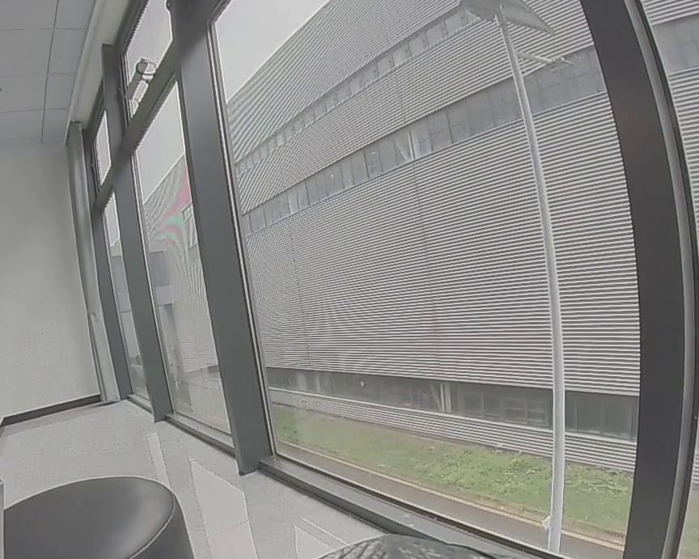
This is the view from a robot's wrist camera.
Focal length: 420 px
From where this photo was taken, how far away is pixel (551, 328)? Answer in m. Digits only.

0.751

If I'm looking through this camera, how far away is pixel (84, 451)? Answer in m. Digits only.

2.023

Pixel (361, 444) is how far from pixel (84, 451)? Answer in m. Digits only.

1.873

